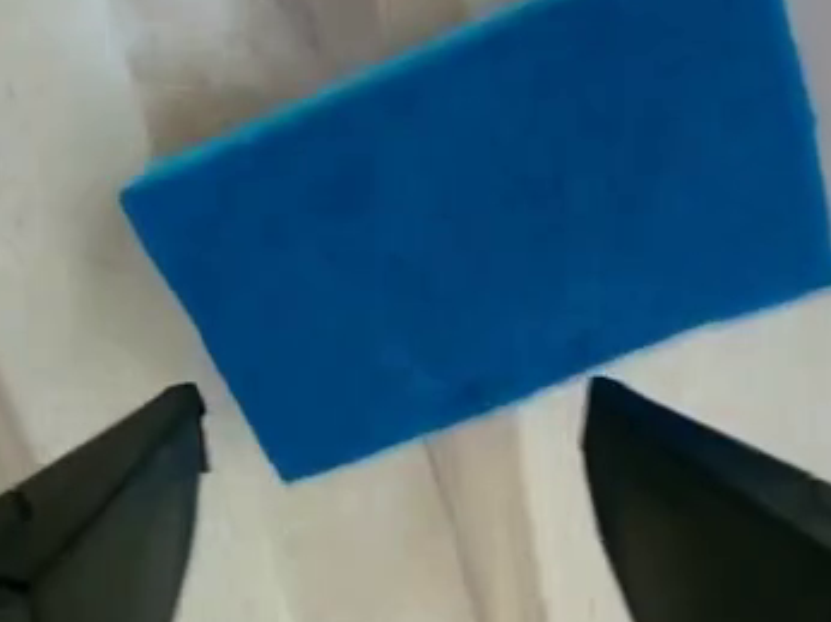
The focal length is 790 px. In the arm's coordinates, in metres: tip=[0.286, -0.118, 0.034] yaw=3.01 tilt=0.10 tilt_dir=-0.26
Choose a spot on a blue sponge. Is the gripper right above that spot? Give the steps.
Blue sponge: pixel (536, 200)
Going straight down, the gripper lands at: (409, 310)
Offset right in the image ≈ 0.019 m
Offset up in the image ≈ 0.028 m
Image right, in the arm's axes = (cos(yaw), sin(yaw)) = (cos(3.01), sin(3.01)) = (-0.991, 0.131)
Image up, in the arm's axes = (-sin(yaw), cos(yaw)) = (-0.131, -0.991)
Move = offset right × image right + offset up × image up = 0.019 × (-0.991, 0.131) + 0.028 × (-0.131, -0.991) = (-0.022, -0.025) m
New position = tip + move = (0.286, -0.118) + (-0.022, -0.025) = (0.264, -0.143) m
Length of the move = √((-0.022)² + (-0.025)²) = 0.033 m
Lined up (within 0.02 m)? 0.033 ≥ 0.02, so no
